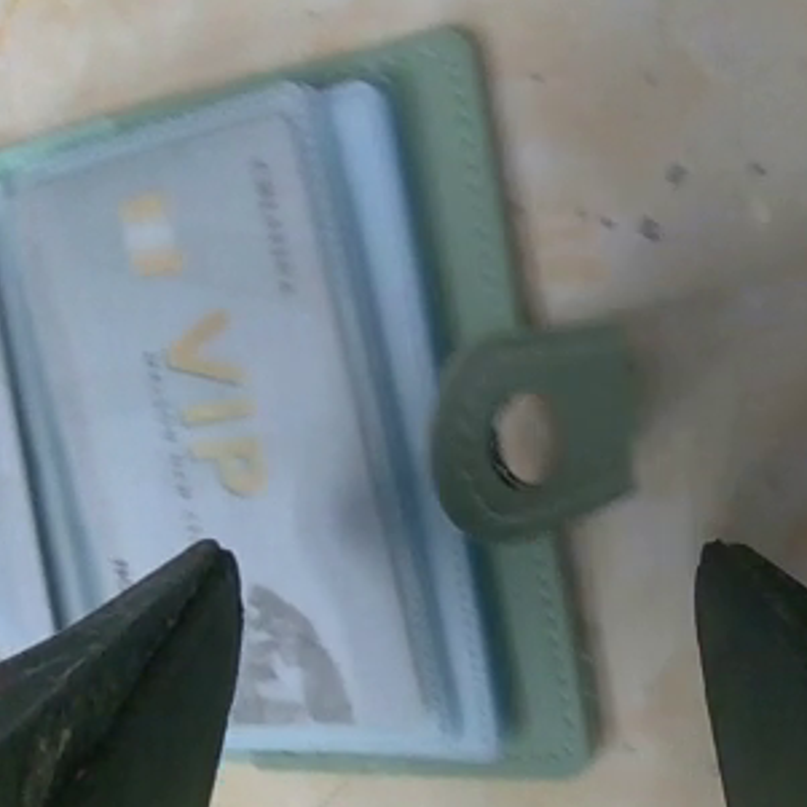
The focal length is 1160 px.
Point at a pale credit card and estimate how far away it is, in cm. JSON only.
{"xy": [183, 301], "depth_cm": 16.5}
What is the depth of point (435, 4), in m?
0.154
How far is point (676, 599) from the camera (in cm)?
15.7
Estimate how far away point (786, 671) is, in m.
0.107
